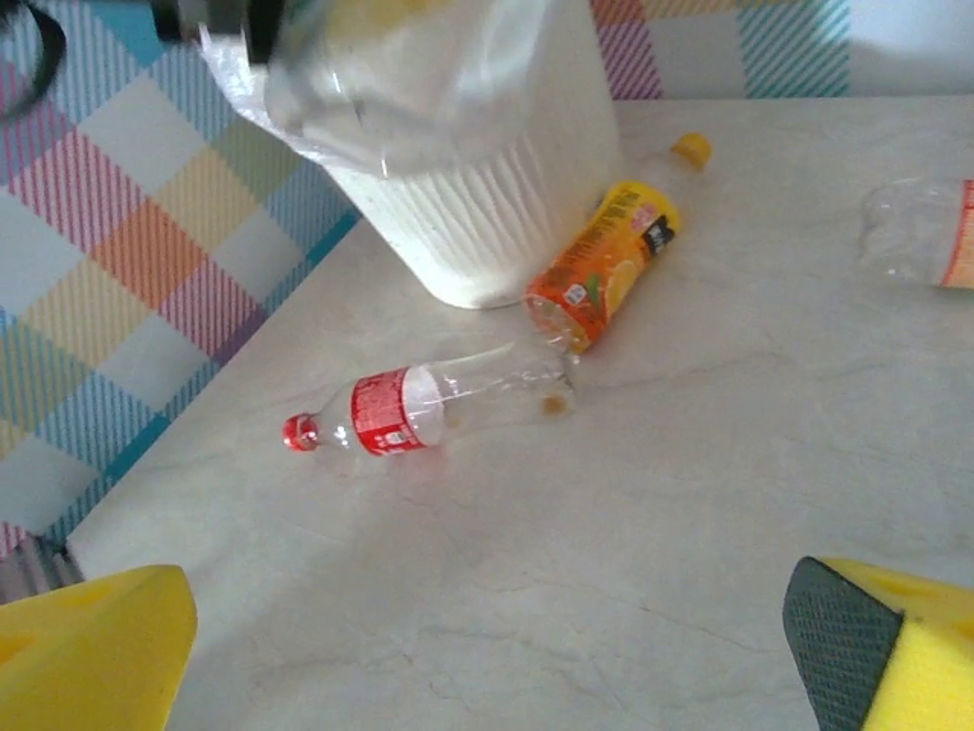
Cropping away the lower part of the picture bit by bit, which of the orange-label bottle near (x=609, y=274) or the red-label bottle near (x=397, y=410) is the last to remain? the orange-label bottle
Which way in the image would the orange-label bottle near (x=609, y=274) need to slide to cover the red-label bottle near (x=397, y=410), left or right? left
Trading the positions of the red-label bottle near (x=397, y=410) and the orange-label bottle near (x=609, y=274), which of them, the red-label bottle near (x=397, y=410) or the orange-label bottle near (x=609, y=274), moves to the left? the orange-label bottle
